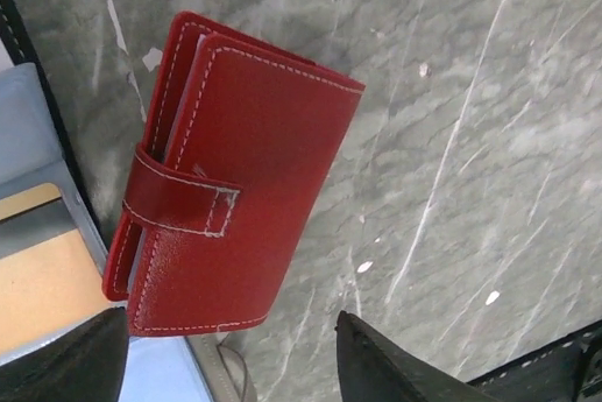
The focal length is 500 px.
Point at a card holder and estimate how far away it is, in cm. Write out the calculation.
Position in the image: (250, 107)
Endpoints: (153, 335), (272, 46)
Size in pixels = √((272 − 153)² + (335 − 46)²) = 313 px
Actual size ≈ 10.5 cm
Depth = focal length × actual size / size in pixels = 500 × 10.5 / 313 = 16.8 cm
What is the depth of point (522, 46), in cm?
21.8
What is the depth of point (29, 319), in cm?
18.3
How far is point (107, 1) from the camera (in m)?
0.154
